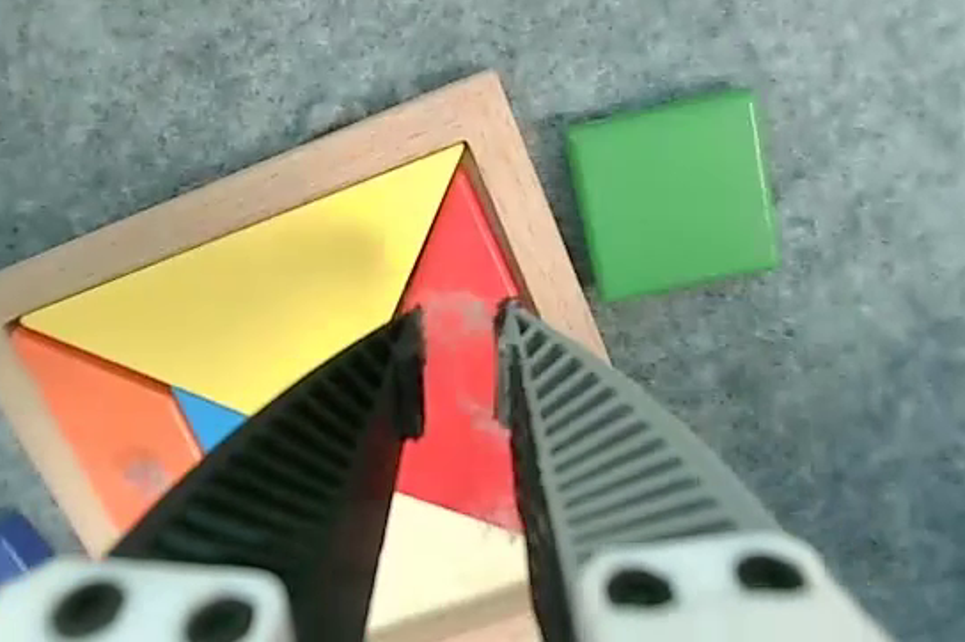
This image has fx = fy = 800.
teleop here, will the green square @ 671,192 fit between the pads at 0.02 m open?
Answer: nope
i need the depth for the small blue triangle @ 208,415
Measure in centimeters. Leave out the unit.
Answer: 16.6
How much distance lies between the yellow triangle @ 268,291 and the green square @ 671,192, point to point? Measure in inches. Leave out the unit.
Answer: 3.2
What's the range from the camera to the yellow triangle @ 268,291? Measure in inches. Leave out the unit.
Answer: 6.3
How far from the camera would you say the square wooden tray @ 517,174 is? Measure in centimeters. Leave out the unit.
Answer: 15.3
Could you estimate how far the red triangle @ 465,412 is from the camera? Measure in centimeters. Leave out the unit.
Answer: 16.1
